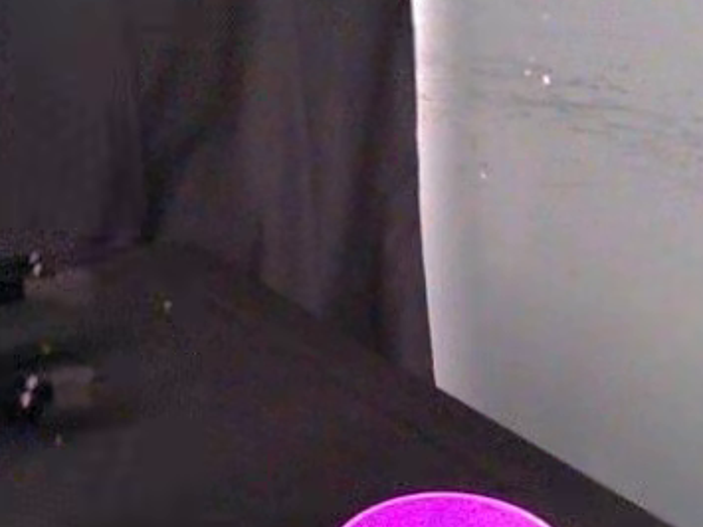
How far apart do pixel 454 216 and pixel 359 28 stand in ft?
0.79

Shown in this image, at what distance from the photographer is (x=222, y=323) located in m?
0.66

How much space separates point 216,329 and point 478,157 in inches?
15.27

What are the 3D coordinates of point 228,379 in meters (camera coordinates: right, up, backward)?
(-0.089, -0.085, -0.572)

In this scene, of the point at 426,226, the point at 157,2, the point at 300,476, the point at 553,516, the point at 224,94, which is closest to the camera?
the point at 553,516

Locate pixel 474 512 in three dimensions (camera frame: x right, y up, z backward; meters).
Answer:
(0.025, -0.050, -0.151)

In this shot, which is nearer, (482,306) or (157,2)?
(157,2)

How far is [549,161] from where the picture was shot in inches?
31.45

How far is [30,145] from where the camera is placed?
803 millimetres

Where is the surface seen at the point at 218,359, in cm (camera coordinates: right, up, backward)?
(-10.1, -7.4, -60.0)

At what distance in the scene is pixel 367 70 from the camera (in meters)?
0.87

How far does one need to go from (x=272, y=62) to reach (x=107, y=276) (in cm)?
29.9

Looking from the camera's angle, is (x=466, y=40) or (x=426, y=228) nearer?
(x=466, y=40)

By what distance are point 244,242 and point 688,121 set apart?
1.663ft

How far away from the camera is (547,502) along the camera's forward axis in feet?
1.38

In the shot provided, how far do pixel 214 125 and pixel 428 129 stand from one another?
251 millimetres

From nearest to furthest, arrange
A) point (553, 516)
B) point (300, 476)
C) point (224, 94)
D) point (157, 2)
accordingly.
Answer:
point (553, 516) → point (300, 476) → point (157, 2) → point (224, 94)

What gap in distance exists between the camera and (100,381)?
1.891ft

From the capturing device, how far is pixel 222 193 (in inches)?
36.01

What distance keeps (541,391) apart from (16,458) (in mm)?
580

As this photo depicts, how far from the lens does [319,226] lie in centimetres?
93.9

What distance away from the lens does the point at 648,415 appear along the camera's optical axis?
75.4cm
